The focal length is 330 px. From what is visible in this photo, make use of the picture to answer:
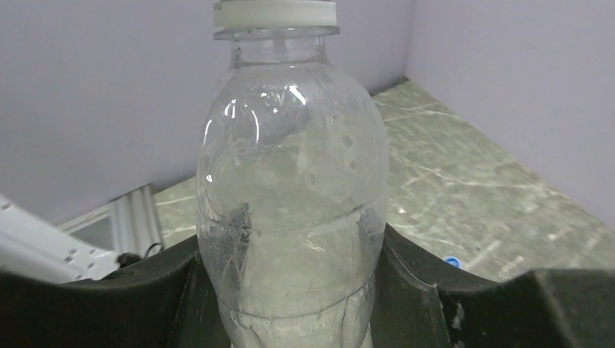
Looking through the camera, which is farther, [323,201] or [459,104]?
[459,104]

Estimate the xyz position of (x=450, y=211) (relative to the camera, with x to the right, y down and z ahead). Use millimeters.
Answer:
(267, 70, 610)

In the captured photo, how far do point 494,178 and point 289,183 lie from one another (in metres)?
0.67

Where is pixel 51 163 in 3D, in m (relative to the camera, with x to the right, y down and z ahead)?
(-0.485, -0.020, 0.634)

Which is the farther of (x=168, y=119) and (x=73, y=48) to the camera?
(x=168, y=119)

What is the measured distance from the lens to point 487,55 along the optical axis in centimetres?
63.9

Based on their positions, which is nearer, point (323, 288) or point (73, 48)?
point (323, 288)

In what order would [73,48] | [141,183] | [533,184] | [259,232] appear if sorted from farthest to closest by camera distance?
[141,183] > [533,184] > [73,48] > [259,232]

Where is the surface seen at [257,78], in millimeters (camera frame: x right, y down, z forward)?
(-13, -25, 88)

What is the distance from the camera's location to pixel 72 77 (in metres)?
0.56

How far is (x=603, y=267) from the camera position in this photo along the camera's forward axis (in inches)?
19.86

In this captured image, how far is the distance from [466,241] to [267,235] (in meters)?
0.57

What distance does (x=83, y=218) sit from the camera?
0.73 metres

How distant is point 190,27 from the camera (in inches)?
23.06

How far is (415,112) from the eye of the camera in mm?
796

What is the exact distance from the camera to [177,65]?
2.033 ft

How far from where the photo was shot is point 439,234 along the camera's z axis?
0.58 m

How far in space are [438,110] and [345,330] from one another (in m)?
0.78

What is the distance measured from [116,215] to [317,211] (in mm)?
768

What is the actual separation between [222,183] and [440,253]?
553 mm

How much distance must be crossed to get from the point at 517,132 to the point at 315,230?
70.1 centimetres

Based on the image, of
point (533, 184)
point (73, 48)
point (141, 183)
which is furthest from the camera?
point (141, 183)

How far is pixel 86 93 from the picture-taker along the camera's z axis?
1.907ft
